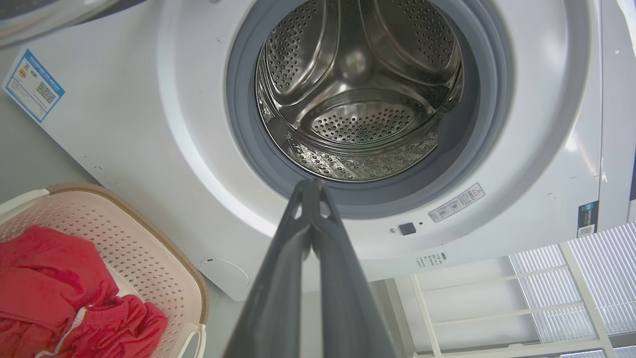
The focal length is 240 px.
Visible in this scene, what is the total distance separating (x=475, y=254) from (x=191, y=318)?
1.561ft

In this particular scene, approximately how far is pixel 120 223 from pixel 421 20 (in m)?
0.700

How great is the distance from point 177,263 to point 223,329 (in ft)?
0.912

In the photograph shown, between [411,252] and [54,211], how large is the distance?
1.765ft

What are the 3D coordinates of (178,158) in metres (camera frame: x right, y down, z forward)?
(-0.209, -0.022, 0.367)

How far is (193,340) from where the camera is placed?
39.5cm

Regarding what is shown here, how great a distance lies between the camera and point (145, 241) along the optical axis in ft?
1.258

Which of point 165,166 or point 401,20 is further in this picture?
point 401,20

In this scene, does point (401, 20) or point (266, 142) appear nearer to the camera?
point (266, 142)

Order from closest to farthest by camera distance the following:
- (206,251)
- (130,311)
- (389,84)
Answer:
1. (130,311)
2. (206,251)
3. (389,84)

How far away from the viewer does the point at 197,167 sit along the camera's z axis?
37.7cm

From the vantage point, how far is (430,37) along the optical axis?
554mm

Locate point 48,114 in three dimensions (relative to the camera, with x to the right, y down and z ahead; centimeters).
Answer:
(-42.4, -9.3, 36.5)

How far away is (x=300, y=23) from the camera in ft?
1.970

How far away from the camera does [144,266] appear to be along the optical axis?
1.328ft

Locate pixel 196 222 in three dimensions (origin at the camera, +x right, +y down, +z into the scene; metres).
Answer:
(-0.220, 0.090, 0.446)

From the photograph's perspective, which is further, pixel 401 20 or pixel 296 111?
pixel 296 111

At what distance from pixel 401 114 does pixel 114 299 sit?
735 mm

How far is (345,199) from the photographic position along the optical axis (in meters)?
0.410

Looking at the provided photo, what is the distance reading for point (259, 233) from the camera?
17.08 inches

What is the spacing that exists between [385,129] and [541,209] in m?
0.455

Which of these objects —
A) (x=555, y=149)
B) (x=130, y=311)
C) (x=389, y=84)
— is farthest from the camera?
(x=389, y=84)

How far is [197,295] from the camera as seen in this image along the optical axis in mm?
413
